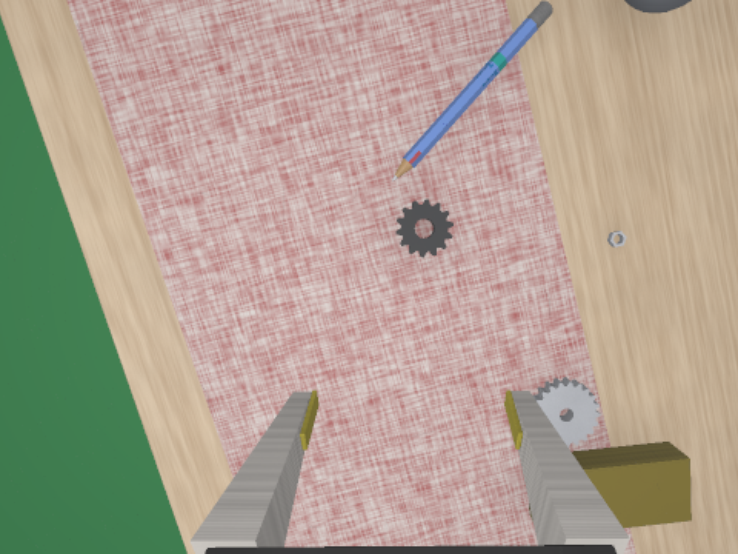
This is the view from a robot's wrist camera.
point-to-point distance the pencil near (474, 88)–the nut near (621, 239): 137 mm
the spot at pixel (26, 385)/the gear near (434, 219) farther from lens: the spot at pixel (26, 385)
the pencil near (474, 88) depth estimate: 251 mm
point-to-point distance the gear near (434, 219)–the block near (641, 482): 215 mm
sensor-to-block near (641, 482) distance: 251 mm
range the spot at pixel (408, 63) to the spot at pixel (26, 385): 1128 mm
